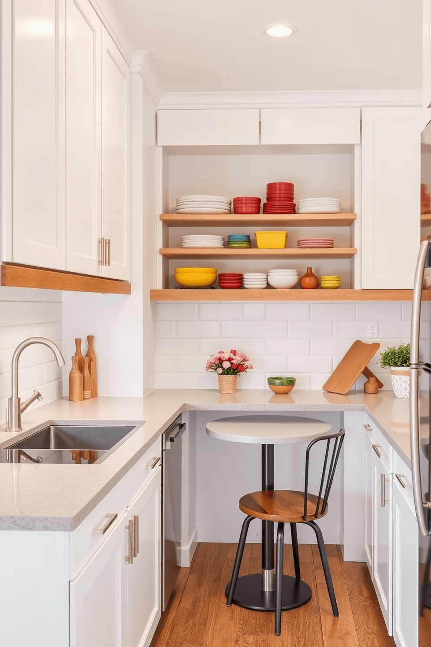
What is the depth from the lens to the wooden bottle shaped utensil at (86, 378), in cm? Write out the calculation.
Edges: (86, 356), (87, 398)
Real size parallel to the image plane ≈ 21.4 cm
Size in the image = √((87 − 86)² + (398 − 356)²) = 42 px
Focal length ≈ 630 px
Depth = focal length × real size ÷ size in the image = 630 × 21.4 ÷ 42 = 321.0 cm
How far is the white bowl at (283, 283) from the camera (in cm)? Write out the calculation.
Edges: (267, 281), (297, 281)
Real size parallel to the image plane ≈ 16.5 cm
Size in the image = 297 − 267 = 30 px
Depth = focal length × real size ÷ size in the image = 630 × 16.5 ÷ 30 = 346.5 cm
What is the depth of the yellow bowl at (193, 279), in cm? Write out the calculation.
Edges: (175, 279), (216, 278)
Real size parallel to the image plane ≈ 23.5 cm
Size in the image = √((216 − 175)² + (279 − 278)²) = 41 px
Depth = focal length × real size ÷ size in the image = 630 × 23.5 ÷ 41 = 361.1 cm
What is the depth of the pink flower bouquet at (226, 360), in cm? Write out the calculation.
Edges: (205, 370), (252, 365)
Real size parallel to the image plane ≈ 26.4 cm
Size in the image = √((252 − 205)² + (370 − 365)²) = 47 px
Depth = focal length × real size ÷ size in the image = 630 × 26.4 ÷ 47 = 353.9 cm
